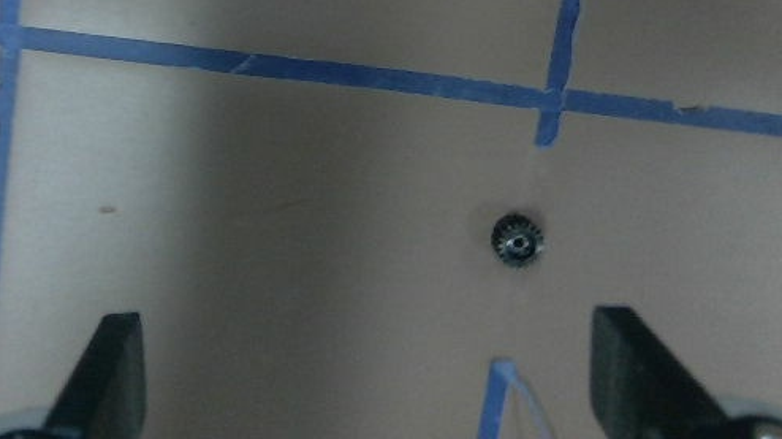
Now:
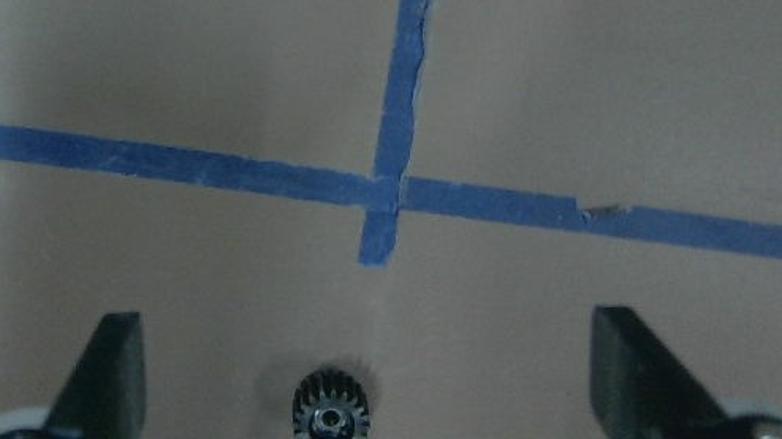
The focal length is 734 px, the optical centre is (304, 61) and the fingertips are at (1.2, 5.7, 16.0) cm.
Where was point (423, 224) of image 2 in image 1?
[576, 119]
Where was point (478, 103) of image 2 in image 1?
[612, 42]
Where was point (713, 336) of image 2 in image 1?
[759, 191]
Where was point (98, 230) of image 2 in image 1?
[373, 126]
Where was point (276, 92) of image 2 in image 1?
[485, 37]
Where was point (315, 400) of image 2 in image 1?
[508, 231]
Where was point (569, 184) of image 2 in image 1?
[668, 92]
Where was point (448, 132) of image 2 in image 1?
[593, 60]
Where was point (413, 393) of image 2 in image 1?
[568, 228]
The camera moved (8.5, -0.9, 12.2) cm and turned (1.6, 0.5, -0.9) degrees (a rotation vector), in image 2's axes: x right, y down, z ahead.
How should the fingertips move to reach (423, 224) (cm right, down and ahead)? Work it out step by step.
Match in image 1: (576, 119)
Lens distortion: small
Without the rotation = (576, 119) rotated by (-1.6, -0.5, 0.9) degrees = (568, 144)
Disparity in x = 568 - 423 = 145 px
Pixels from centre = 568 - 304 = 264 px
Depth = (focal length · move right - pixels from centre · move ahead) / disparity = (734 · 8.5 - 264 · 12.2) / 145 = (6239 - 3220.8) / 145 = 3018.2 / 145 = 20.8 cm
Right of the camera = (x - centre x) · depth / focal length = (423 - 304) · 20.8 / 734 = 3.4 cm
Down from the camera = (y - centre y) · depth / focal length = (224 - 61) · 20.8 / 734 = 4.6 cm
From the fingertips = (right, down, depth) - fingertips = (3.4, 4.6, 20.8) - (1.2, 5.7, 16.0) = (2.2, -1.1, 4.8) cm
Between the fingers? no
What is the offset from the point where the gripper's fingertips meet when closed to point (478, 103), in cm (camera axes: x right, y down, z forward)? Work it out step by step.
Match in image 1: (612, 42)
Lens distortion: small
Without the rotation = (612, 42) rotated by (-1.6, -0.5, 0.9) degrees = (605, 67)
Disparity in x = 605 - 478 = 127 px
Pixels from centre = 605 - 304 = 301 px
Depth = (focal length · move right - pixels from centre · move ahead) / disparity = (734 · 8.5 - 301 · 12.2) / 127 = (6239 - 3672.2) / 127 = 2566.8 / 127 = 20.2 cm
Right of the camera = (x - centre x) · depth / focal length = (478 - 304) · 20.2 / 734 = 4.8 cm
Down from the camera = (y - centre y) · depth / focal length = (103 - 61) · 20.2 / 734 = 1.2 cm
From the fingertips = (right, down, depth) - fingertips = (4.8, 1.2, 20.2) - (1.2, 5.7, 16.0) = (3.6, -4.5, 4.2) cm
Between the fingers? no
